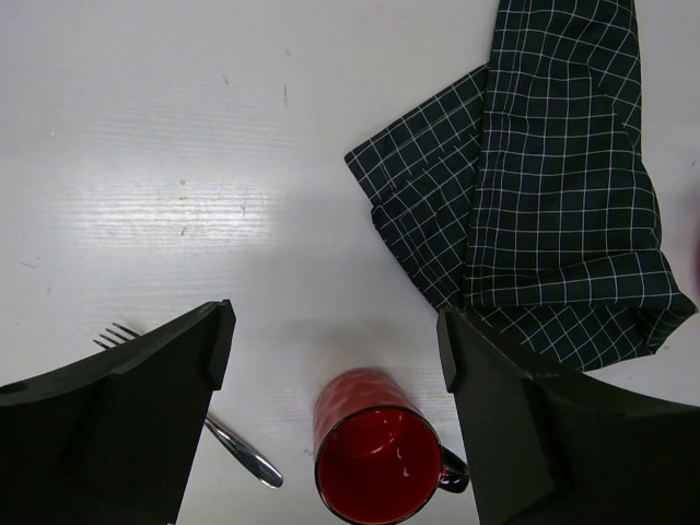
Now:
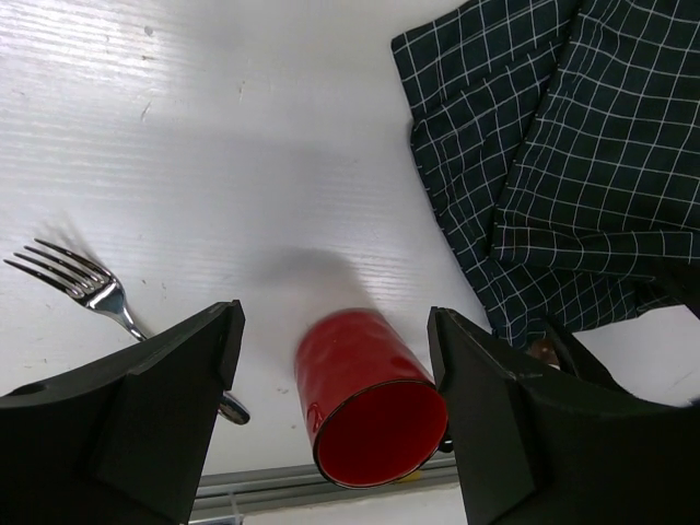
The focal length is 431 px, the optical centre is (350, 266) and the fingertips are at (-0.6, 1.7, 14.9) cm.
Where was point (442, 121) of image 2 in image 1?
[397, 204]
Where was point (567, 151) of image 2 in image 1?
[513, 209]
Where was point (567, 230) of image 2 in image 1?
[530, 272]
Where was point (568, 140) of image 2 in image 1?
[511, 201]
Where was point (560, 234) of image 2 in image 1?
[523, 276]
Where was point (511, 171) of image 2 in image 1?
[469, 233]
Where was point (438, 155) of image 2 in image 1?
[399, 230]
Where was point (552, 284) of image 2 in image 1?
[533, 324]
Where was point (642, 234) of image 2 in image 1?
[592, 262]
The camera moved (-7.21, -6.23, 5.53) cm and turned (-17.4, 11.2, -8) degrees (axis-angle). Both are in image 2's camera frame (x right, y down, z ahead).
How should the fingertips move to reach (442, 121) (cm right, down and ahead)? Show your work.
In image 1: (397, 204)
Lens distortion: small
With the camera's turn undone = (397, 204) rotated by (17.4, -11.2, 8) degrees = (331, 62)
Shift in x = 331 − 442 = -111 px
Pixels from centre = 331 − 350 = -19 px
Depth = (focal length × move right − pixels from centre × move ahead) ÷ shift = (431 × (-7.21) − (-19) × 5.53) ÷ (-111) = (-3107.51 − (-105.07)) ÷ (-111) = -3002.44 ÷ (-111) = 27.0 cm
Right of the camera = (x − centre x) × depth ÷ focal length = (442 − 350) × 27.0 ÷ 431 = 5.8 cm
Down from the camera = (y − centre y) × depth ÷ focal length = (121 − 266) × 27.0 ÷ 431 = -9.1 cm
Offset = (right, down, depth) − fingertips = (5.8, -9.1, 27.0) − (-0.6, 1.7, 14.9) = (6.4, -10.8, 12.1) cm
Between the fingers? no
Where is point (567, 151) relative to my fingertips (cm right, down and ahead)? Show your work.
In image 1: (513, 209)
Lens distortion: small
With the camera's turn undone = (513, 209) rotated by (17.4, -11.2, 8) degrees = (447, 92)
Shift in x = 447 − 567 = -120 px
Pixels from centre = 447 − 350 = 97 px
Depth = (focal length × move right − pixels from centre × move ahead) ÷ shift = (431 × (-7.21) − 97 × 5.53) ÷ (-120) = (-3107.51 − 536.41) ÷ (-120) = -3643.92 ÷ (-120) = 30.4 cm
Right of the camera ≈ 15.5 cm
Down from the camera ≈ -8.2 cm
Offset = (right, down, depth) − fingertips = (15.5, -8.2, 30.4) − (-0.6, 1.7, 14.9) = (16.1, -9.9, 15.5) cm
Between the fingers? no
